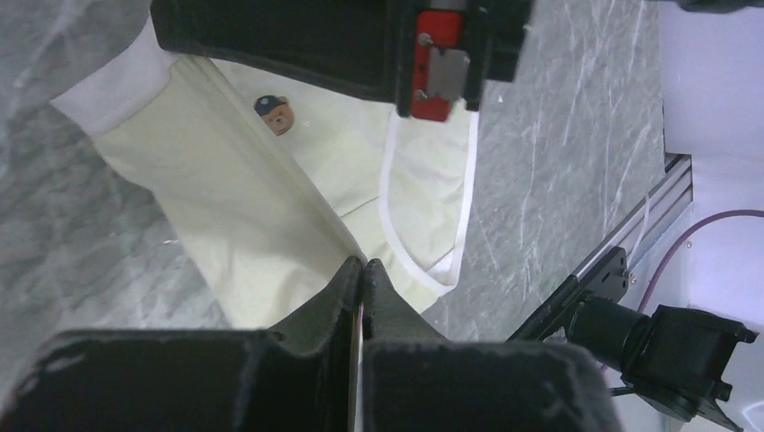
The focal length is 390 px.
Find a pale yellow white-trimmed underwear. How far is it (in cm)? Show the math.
Position in the image: (335, 189)
Opposite edges: (96, 147), (463, 248)
Size in pixels = √((463 - 96)² + (248 - 147)²) = 381 px
True size ≈ 24.1 cm
Depth = focal length × true size / size in pixels = 390 × 24.1 / 381 = 24.7 cm
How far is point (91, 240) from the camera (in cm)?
17.5
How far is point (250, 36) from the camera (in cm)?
10.1
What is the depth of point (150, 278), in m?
0.191
